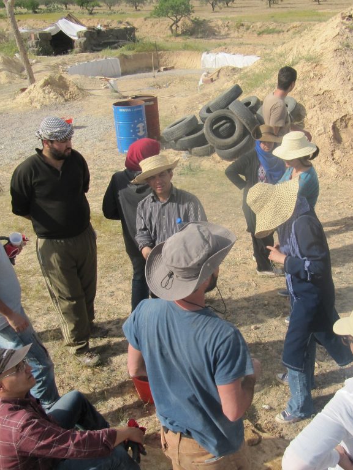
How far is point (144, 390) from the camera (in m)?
3.791
